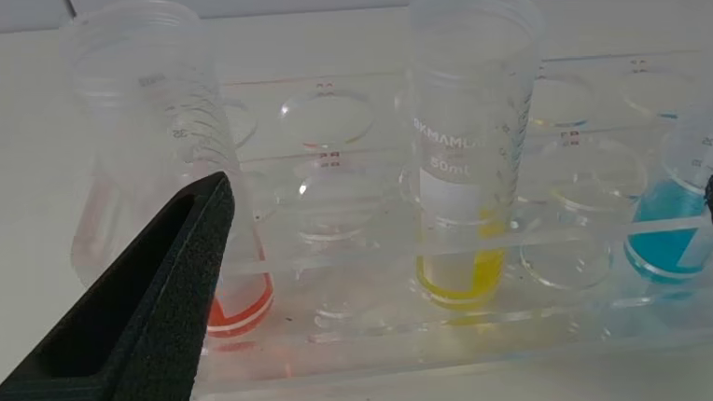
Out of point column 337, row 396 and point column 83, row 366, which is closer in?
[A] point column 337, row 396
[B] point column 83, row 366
B
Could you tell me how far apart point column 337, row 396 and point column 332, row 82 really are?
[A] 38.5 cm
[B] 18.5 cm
B
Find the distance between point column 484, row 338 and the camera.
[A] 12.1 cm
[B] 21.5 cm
B
